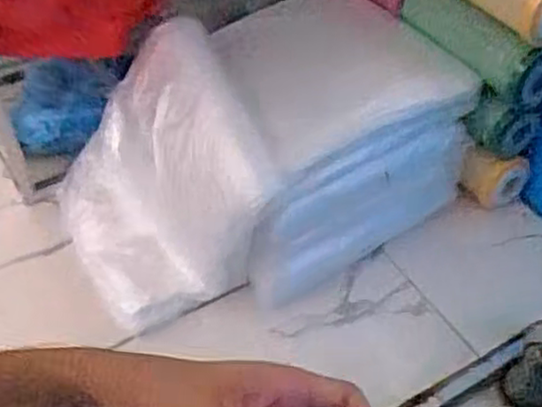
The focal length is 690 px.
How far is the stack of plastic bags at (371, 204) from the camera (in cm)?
68.4
